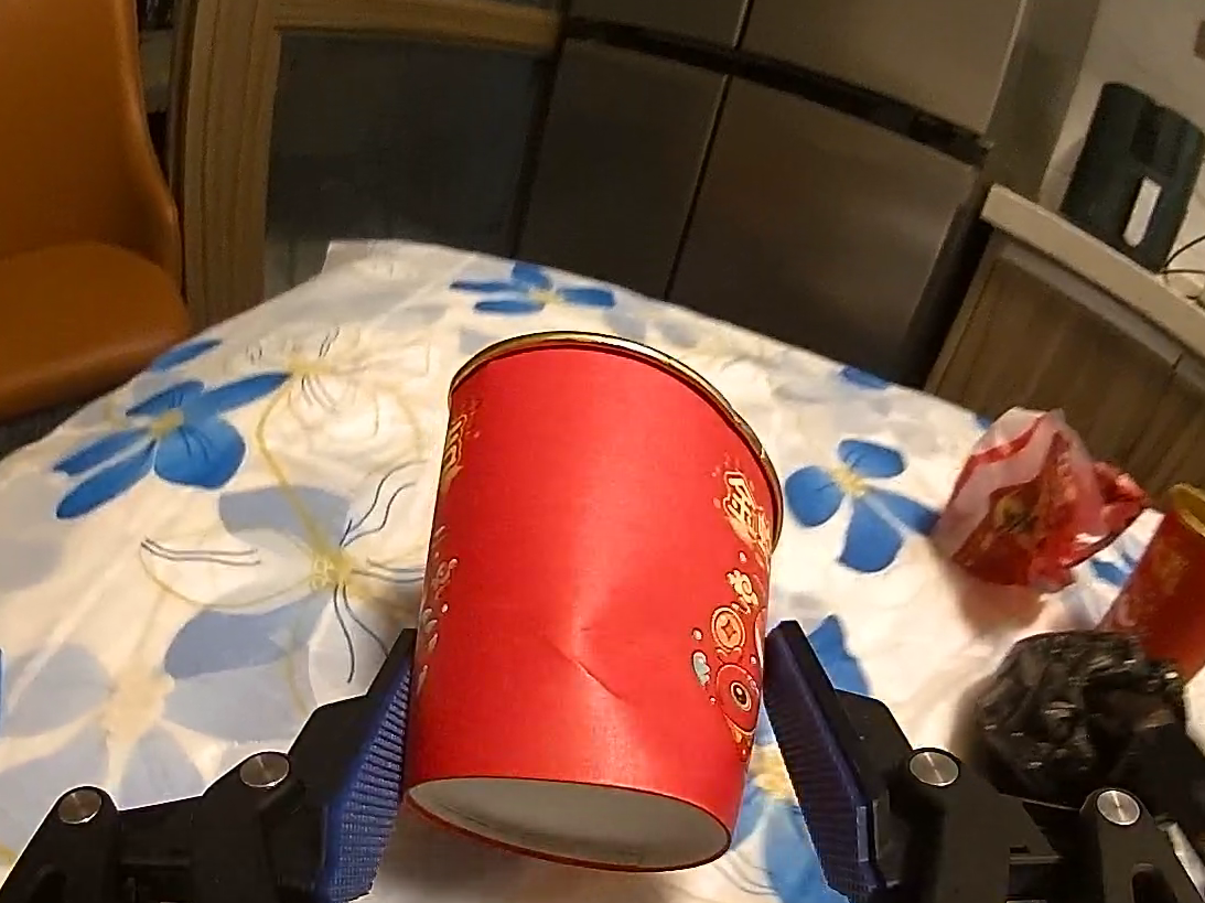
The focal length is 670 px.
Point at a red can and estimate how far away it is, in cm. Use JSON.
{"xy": [593, 616], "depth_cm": 8.9}
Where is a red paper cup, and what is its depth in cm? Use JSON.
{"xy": [1174, 576], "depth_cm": 18.4}
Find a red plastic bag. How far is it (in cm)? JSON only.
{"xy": [1034, 506], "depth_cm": 21.8}
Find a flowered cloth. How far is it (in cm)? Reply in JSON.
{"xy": [195, 566], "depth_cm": 16.4}
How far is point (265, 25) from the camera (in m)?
0.656
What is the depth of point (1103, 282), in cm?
66.1
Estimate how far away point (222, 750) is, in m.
0.126
